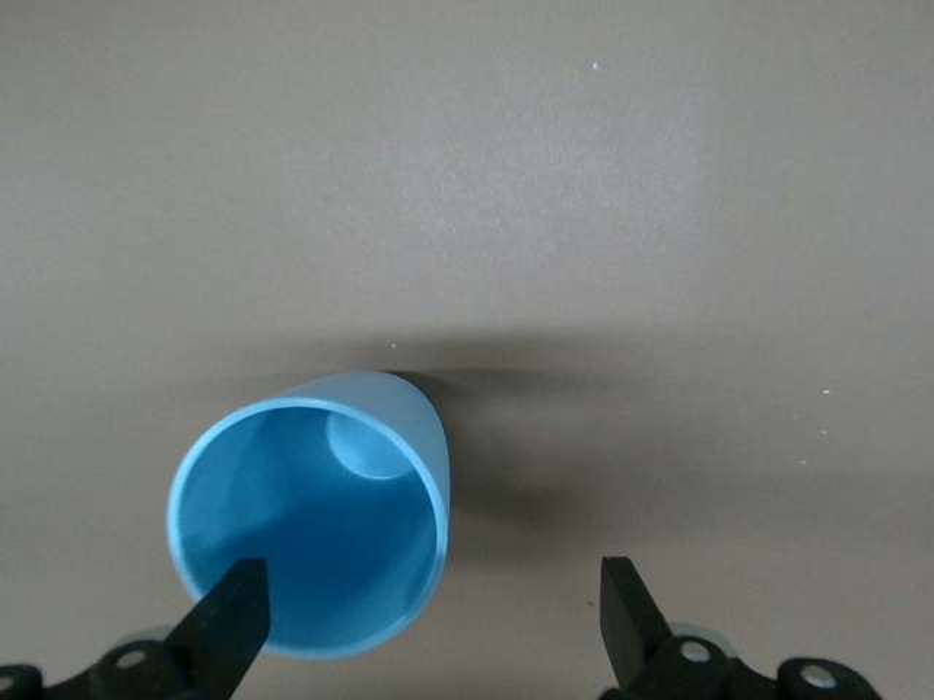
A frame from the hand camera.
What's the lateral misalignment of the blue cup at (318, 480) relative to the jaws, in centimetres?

5.7 centimetres to the left

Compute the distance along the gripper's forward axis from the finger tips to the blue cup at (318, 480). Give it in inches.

Roughly 3.3 inches

